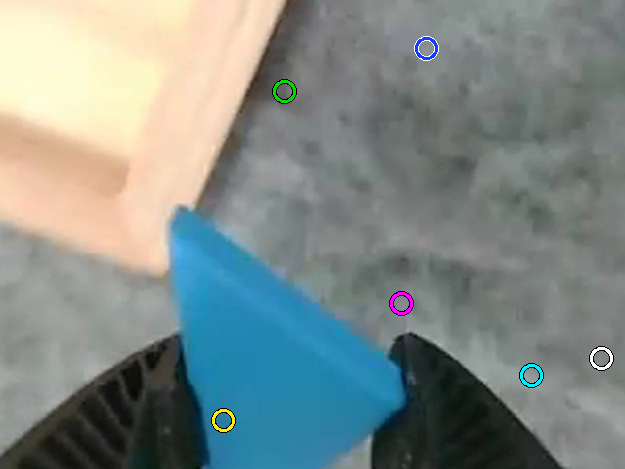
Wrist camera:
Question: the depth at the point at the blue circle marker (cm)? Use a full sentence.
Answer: The distance from the camera to the point at the blue circle marker comes out to 12.9 cm.

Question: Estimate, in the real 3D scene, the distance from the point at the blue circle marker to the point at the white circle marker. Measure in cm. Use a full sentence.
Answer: From the point at the blue circle marker to the point at the white circle marker it is 6.0 cm.

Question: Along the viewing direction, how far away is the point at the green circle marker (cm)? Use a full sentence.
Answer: The z-distance from the camera to the point at the green circle marker is 13.2 cm.

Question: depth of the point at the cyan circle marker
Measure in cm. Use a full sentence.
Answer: From where the picture was taken, the point at the cyan circle marker is about 15.6 cm away.

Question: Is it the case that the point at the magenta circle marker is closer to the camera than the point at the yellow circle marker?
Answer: no

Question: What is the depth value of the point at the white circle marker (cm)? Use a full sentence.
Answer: The distance between the lens and the point at the white circle marker is 15.4 cm.

